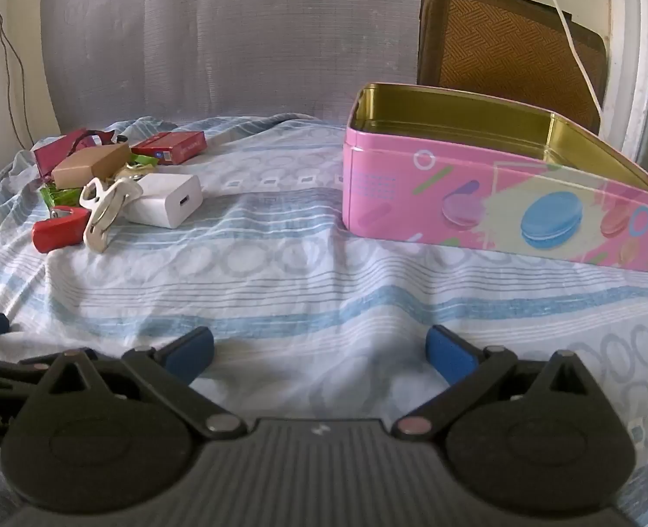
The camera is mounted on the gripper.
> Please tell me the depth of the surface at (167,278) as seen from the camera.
~18.0 cm
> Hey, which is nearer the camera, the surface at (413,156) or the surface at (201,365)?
the surface at (201,365)
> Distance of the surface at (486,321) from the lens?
~15.2 cm
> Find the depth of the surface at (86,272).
~18.3 cm
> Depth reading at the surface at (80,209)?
~21.4 cm
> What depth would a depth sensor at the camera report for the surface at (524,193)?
~16.8 cm
